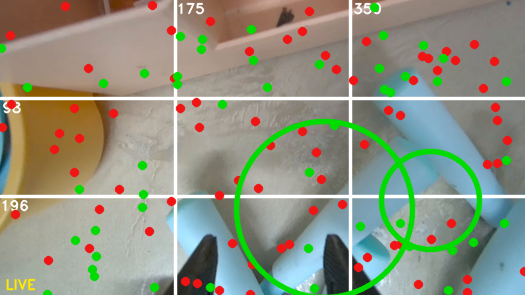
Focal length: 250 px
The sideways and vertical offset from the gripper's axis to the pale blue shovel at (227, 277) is 2.4 cm to the left and 4.4 cm down.
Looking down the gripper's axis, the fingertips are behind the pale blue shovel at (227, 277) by 1.9 cm.
